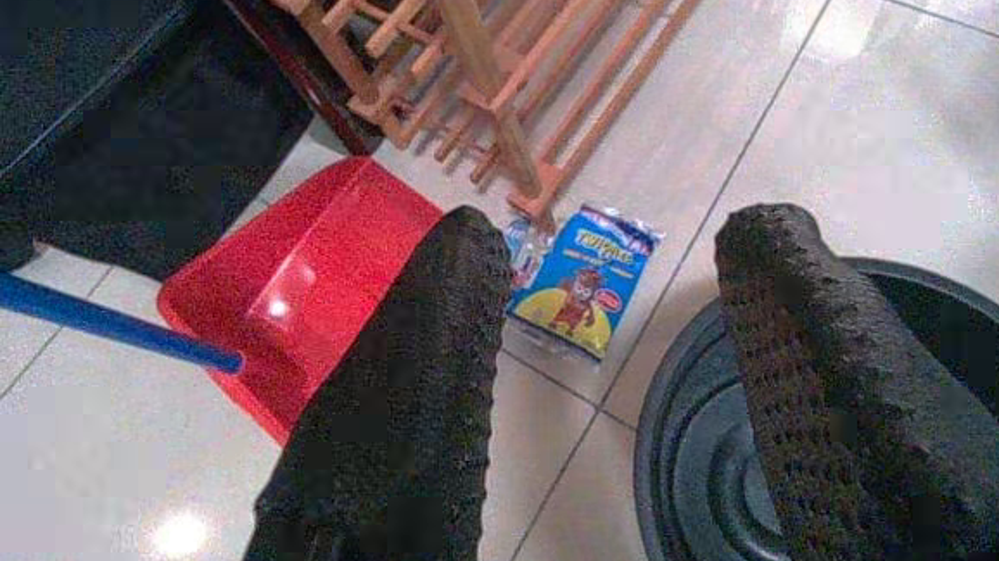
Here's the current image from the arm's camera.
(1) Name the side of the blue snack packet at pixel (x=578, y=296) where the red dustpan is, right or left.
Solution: left
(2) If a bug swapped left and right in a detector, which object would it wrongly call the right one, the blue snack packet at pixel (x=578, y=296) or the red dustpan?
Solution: the red dustpan
